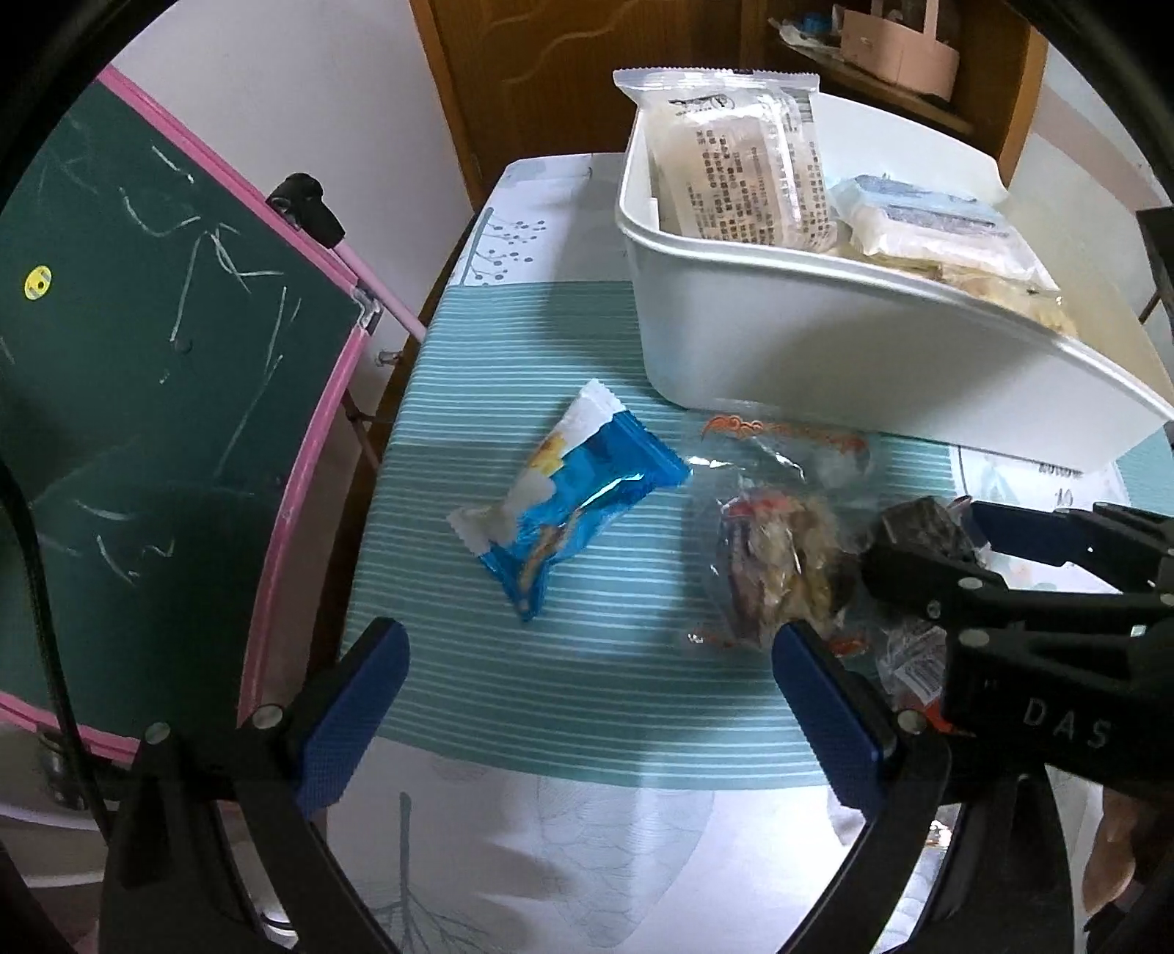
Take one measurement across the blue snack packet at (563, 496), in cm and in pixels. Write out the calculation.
True span ≈ 7.5 cm
Edge pixels: (485, 567), (644, 425)
Span in pixels = sqrt((644 - 485)^2 + (567 - 425)^2) = 213 px
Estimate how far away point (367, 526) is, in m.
0.176
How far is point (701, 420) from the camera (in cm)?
17.8
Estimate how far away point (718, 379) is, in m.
0.154
